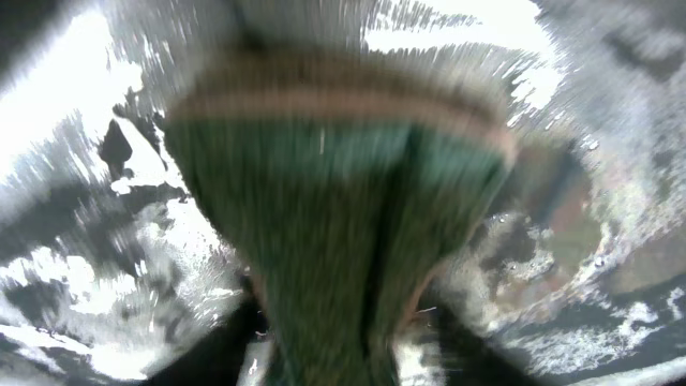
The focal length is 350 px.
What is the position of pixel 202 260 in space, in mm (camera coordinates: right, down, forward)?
(-35, 16, 86)

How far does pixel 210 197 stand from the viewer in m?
0.079

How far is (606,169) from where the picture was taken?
3.01 inches

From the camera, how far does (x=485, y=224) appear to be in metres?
0.085

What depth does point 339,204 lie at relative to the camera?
0.078 meters

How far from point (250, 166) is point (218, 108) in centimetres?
1.4

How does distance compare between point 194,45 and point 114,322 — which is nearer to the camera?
point 194,45

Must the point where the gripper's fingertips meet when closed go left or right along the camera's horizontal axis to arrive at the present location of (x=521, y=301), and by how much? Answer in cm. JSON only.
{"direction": "right", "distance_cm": 5.1}

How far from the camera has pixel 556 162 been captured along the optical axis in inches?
3.02

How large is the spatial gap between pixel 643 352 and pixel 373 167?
11.1 centimetres

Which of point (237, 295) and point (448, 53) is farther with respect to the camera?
point (237, 295)

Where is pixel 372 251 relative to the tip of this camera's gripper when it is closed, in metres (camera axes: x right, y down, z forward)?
(0.008, -0.020, -0.013)

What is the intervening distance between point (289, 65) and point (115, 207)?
51 millimetres

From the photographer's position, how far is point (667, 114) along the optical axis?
2.73 inches

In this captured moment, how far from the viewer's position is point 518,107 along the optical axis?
7.1cm

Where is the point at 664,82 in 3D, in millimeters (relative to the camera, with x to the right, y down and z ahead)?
(61, -21, 66)

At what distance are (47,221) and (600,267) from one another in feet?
0.445

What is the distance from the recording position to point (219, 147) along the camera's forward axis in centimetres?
7.5

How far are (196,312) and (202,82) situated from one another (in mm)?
62

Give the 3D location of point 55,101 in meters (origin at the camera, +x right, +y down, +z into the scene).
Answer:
(-0.055, -0.018, 0.065)

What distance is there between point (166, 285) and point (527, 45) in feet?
0.324

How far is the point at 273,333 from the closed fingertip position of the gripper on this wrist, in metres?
0.018

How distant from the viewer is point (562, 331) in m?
0.104
